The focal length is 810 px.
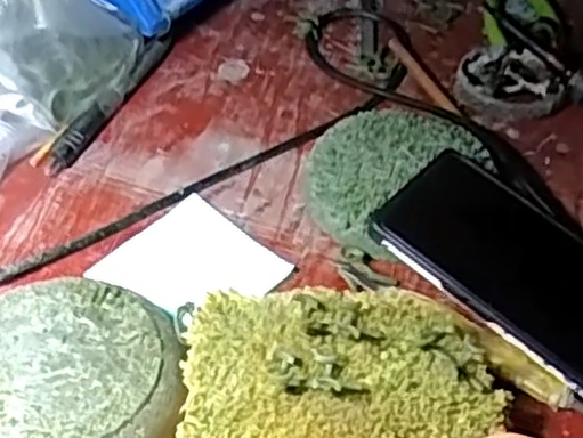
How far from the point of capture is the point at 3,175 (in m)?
0.46

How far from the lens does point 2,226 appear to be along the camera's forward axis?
1.423 ft

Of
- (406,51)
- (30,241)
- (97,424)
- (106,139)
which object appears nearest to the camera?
(97,424)

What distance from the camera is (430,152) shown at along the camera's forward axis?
0.46 meters

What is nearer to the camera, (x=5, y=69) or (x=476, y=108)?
(x=5, y=69)

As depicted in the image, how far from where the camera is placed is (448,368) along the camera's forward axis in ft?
1.09

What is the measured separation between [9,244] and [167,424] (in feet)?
0.51

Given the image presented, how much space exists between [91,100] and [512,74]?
26.9cm

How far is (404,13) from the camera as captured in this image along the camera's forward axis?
61.0cm

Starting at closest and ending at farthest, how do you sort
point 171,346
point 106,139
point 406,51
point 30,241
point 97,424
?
point 97,424 < point 171,346 < point 30,241 < point 106,139 < point 406,51

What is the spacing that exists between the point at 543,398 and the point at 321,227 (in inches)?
5.76

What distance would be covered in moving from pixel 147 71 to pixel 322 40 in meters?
0.13

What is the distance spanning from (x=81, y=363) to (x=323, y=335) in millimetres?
101

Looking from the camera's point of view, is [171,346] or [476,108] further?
[476,108]

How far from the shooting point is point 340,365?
0.33 metres

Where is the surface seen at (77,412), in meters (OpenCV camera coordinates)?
(-0.085, 0.077, 0.315)

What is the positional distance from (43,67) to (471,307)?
279 millimetres

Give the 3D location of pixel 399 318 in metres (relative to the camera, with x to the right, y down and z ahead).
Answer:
(0.047, 0.044, 0.351)

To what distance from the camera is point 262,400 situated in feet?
1.03

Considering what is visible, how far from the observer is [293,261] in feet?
1.39

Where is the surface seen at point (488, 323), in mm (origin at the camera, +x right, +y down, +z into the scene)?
(93, 49, 378)

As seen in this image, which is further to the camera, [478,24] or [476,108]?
[478,24]

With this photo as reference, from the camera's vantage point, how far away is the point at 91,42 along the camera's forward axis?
0.49 meters
